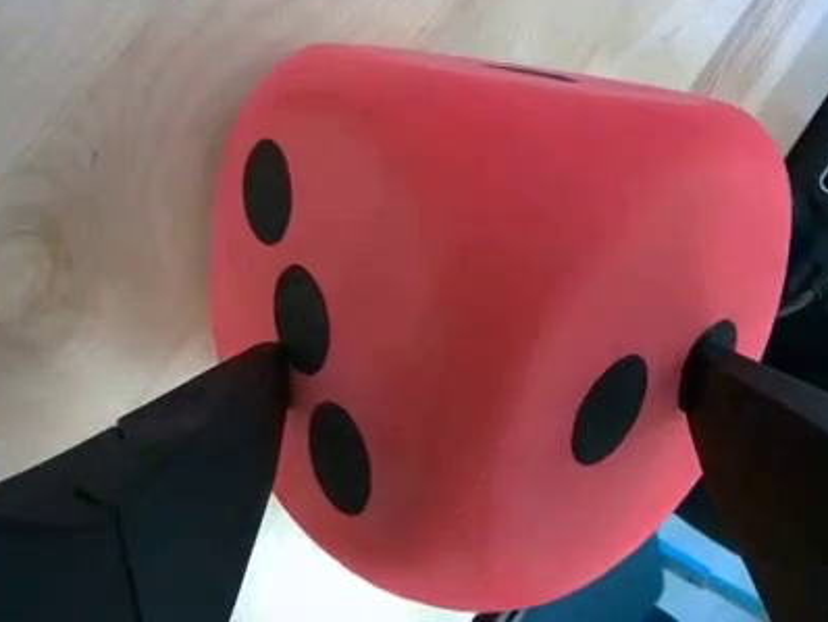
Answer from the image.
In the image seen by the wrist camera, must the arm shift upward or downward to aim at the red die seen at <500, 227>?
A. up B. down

A. up

